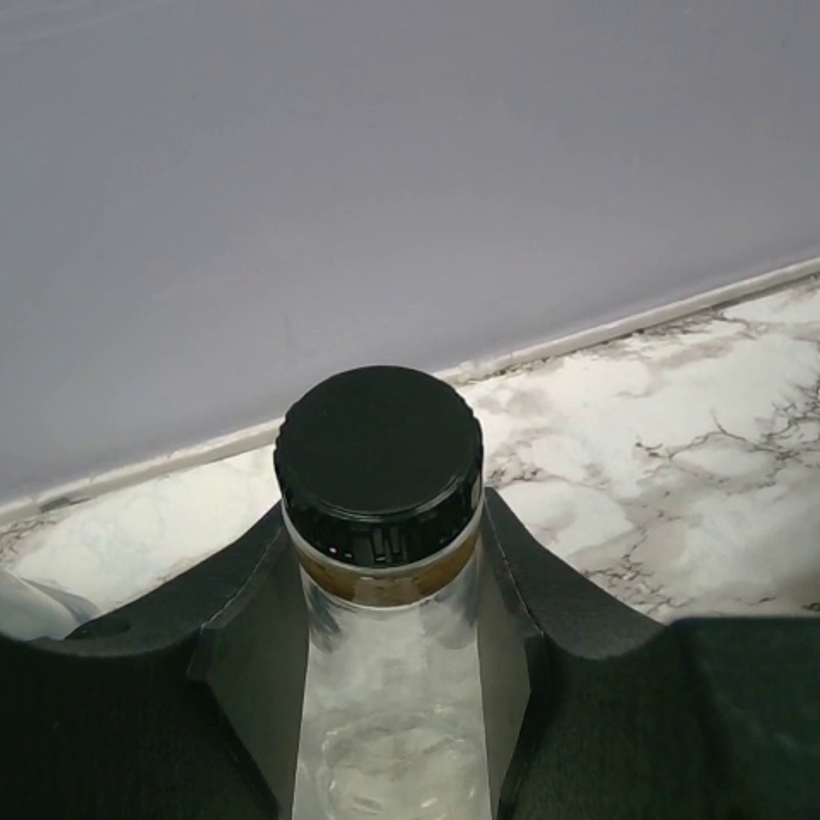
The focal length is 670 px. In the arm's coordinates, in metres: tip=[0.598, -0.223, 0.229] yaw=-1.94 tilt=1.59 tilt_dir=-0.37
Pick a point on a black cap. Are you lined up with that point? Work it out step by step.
Black cap: pixel (376, 460)
Where the gripper would land if lowered vertically: (420, 750)
Gap right in the image ≈ 0.001 m
Gap up in the image ≈ -0.025 m (measured in the arm's xy plane; from this camera angle, the point appears above the landing spot)
Image right, in the arm's axes = (cos(yaw), sin(yaw)) = (cos(-1.94), sin(-1.94)) = (-0.361, -0.933)
Image up, in the arm's axes = (-sin(yaw), cos(yaw)) = (0.933, -0.361)
Move = gap right · image right + gap up · image up = 0.001 · (-0.361, -0.933) + (-0.025) · (0.933, -0.361) = (-0.024, 0.008) m
New position = tip + move = (0.598, -0.223) + (-0.024, 0.008) = (0.574, -0.215) m
Length of the move = √((-0.024)² + 0.008²) = 0.025 m
Lined up (within 0.02 m)? 0.025 ≥ 0.02, so no
